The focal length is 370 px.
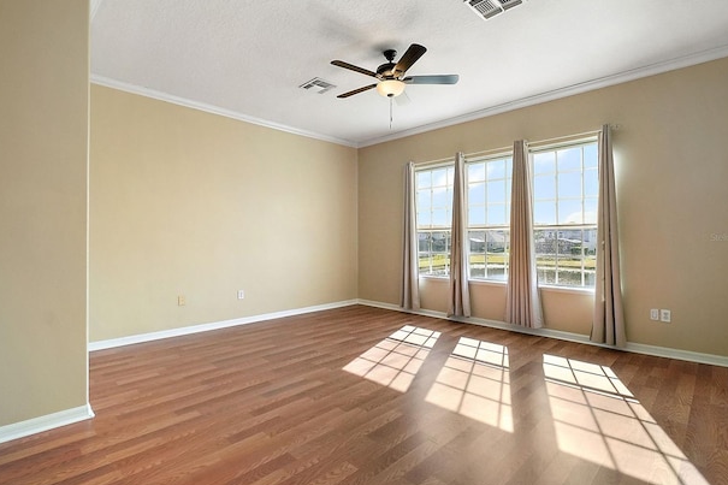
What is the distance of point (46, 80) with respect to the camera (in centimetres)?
249

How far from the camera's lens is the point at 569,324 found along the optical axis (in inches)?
176

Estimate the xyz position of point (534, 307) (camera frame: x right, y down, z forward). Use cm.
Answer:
(215, 81, 464)

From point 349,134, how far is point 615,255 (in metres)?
4.34

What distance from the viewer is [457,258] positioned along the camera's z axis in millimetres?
5425

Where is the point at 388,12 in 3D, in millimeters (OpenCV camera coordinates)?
(194, -1829, 2908)

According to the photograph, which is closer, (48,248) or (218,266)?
(48,248)

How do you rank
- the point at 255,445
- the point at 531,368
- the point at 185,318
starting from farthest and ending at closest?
the point at 185,318 > the point at 531,368 > the point at 255,445

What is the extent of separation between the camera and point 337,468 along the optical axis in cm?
200

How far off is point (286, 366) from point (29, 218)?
229cm

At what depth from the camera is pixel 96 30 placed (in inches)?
126

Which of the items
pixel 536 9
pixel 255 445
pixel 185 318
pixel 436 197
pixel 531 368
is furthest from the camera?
pixel 436 197

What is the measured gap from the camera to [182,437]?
7.64 feet

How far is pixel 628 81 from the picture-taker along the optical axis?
13.1 ft

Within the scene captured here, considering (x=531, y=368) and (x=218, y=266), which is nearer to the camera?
(x=531, y=368)

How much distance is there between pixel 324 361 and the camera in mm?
3727

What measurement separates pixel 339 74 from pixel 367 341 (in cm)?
307

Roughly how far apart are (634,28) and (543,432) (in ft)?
11.0

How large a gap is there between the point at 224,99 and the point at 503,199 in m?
3.99

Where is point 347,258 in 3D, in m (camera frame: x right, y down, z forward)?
(-0.31, 0.29, 6.88)

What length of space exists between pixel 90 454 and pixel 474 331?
411 cm

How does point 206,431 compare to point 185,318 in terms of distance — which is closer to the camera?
point 206,431

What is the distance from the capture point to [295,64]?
3.77 m
